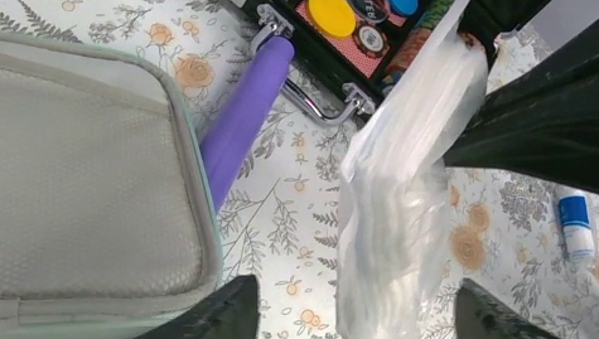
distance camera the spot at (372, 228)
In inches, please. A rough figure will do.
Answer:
roughly 6 in
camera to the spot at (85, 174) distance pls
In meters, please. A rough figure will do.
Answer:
roughly 0.32 m
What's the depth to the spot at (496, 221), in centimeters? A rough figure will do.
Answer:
roughly 55 cm
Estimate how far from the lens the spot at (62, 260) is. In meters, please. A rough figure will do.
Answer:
roughly 0.27 m
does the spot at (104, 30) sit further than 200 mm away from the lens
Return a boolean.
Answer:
true
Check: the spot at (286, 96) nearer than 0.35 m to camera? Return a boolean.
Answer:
false
